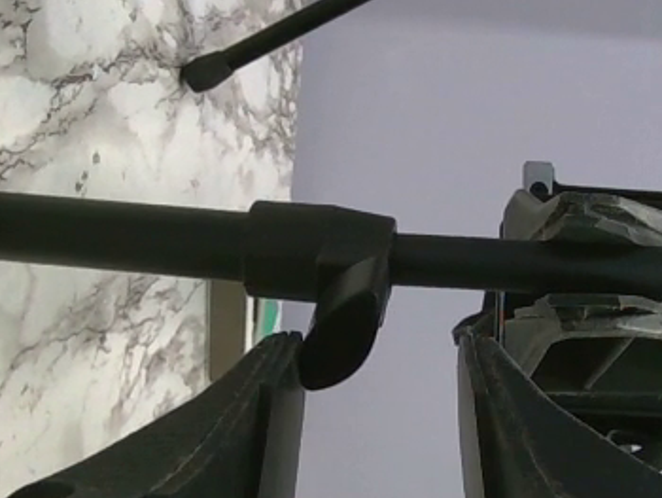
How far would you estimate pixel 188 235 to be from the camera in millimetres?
163

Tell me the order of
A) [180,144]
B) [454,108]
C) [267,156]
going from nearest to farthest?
[180,144]
[267,156]
[454,108]

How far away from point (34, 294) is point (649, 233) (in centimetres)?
23.9

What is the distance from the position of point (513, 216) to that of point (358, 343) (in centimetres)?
8.6

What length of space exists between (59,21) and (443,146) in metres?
0.463

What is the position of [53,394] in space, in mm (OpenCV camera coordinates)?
(-117, 62, 329)

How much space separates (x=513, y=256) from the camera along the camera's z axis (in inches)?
6.18

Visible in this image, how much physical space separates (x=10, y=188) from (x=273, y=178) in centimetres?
36.5

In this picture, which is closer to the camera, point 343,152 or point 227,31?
point 227,31

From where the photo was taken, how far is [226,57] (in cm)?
41.7

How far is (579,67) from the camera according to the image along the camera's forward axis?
0.680 m

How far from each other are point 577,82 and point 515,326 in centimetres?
55.2

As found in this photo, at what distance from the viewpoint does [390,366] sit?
2.461 feet

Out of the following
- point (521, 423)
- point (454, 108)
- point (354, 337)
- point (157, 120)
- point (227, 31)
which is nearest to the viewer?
point (521, 423)

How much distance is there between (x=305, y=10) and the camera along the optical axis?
41.3cm

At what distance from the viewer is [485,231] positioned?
2.344ft

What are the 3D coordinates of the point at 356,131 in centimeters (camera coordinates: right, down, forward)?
(2.6, -11.3, 72.2)

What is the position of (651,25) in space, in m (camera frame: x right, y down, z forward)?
(0.299, -0.209, 0.663)

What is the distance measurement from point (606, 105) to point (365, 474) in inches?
17.45

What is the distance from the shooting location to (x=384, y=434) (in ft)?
2.501

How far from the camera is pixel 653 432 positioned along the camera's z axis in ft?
1.007

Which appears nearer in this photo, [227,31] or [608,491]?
[608,491]

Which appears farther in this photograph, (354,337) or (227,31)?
(227,31)
